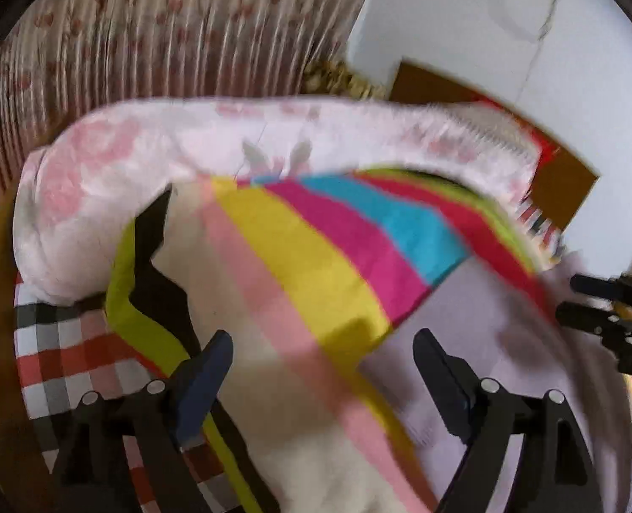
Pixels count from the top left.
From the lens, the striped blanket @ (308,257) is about 17 cm away.
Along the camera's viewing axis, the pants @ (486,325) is 15 cm out.
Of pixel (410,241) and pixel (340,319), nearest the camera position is pixel (340,319).
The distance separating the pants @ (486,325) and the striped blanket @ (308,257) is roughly 13 cm.
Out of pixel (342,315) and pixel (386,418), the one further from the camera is pixel (342,315).
